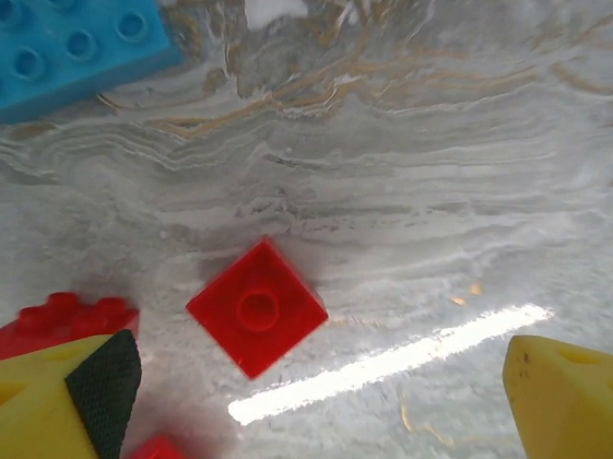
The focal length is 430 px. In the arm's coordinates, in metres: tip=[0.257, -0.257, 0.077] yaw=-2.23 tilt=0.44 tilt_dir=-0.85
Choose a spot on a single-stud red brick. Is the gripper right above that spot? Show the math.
Single-stud red brick: pixel (257, 307)
Where the gripper would land: (306, 308)
Gap right in the image ≈ -0.015 m
Gap up in the image ≈ 0.000 m
Image right, in the arm's axes = (cos(yaw), sin(yaw)) = (cos(-2.23), sin(-2.23)) = (-0.612, -0.790)
Image up, in the arm's axes = (-sin(yaw), cos(yaw)) = (0.790, -0.612)
Move = gap right × image right + gap up × image up = -0.015 × (-0.612, -0.790) + 0.000 × (0.790, -0.612) = (0.009, 0.012) m
New position = tip + move = (0.257, -0.257) + (0.009, 0.012) = (0.266, -0.245) m
Length of the move = √(0.009² + 0.012²) = 0.015 m
Lined up (within 0.02 m)? 0.015 < 0.02, so yes
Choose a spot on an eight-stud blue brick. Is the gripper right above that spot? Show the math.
Eight-stud blue brick: pixel (55, 34)
Where the gripper would land: (306, 308)
Gap right in the image ≈ -0.075 m
Gap up in the image ≈ 0.084 m
Image right, in the arm's axes = (cos(yaw), sin(yaw)) = (cos(-2.23), sin(-2.23)) = (-0.612, -0.790)
Image up, in the arm's axes = (-sin(yaw), cos(yaw)) = (0.790, -0.612)
Move = gap right × image right + gap up × image up = -0.075 × (-0.612, -0.790) + 0.084 × (0.790, -0.612) = (0.112, 0.008) m
New position = tip + move = (0.257, -0.257) + (0.112, 0.008) = (0.369, -0.249) m
Length of the move = √(0.112² + 0.008²) = 0.112 m
Lined up (within 0.02 m)? 0.112 ≥ 0.02, so no
